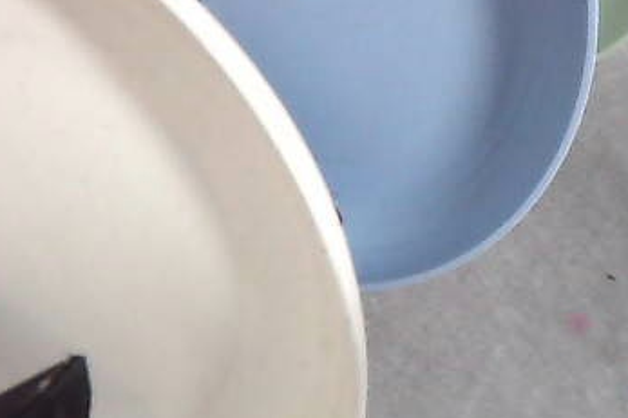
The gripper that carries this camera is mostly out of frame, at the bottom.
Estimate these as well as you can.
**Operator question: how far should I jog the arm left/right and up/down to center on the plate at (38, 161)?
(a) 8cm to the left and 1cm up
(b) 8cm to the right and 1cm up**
a

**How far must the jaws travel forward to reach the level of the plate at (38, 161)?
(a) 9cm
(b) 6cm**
a

